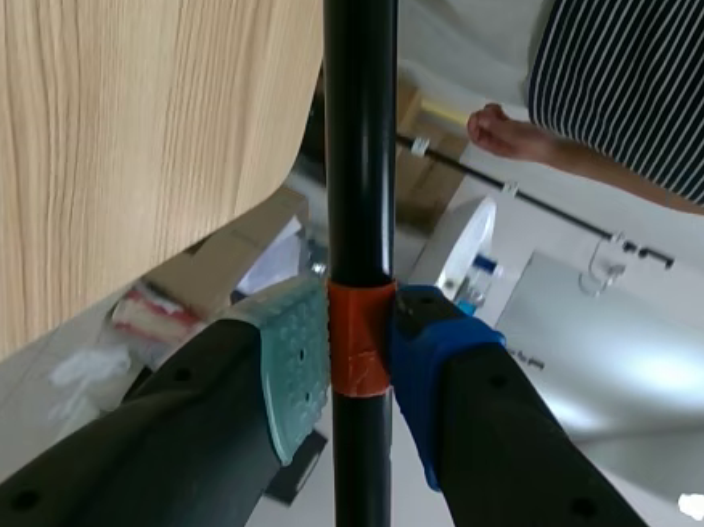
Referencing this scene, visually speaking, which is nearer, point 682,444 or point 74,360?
point 74,360

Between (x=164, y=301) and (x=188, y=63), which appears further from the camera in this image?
(x=164, y=301)

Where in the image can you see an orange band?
(364, 341)

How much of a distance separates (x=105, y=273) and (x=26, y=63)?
4.94 inches

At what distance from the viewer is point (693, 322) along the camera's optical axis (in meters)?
2.156

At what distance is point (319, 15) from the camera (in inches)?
15.86

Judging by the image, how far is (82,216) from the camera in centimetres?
29.7

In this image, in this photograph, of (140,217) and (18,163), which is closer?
(18,163)

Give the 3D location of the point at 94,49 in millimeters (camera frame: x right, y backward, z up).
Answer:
(-99, -256, 83)

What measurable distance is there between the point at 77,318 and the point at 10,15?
5.059 ft

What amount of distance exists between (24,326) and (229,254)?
5.114 feet

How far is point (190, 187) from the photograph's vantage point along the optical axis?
1.201ft

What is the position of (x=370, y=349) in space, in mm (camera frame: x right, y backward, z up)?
(4, -123, -17)

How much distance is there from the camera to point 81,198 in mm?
290

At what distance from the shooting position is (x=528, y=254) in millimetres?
2313

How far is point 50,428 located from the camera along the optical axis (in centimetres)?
175.1

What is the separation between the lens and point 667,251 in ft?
7.197

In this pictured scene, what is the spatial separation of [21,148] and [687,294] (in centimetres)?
236.5
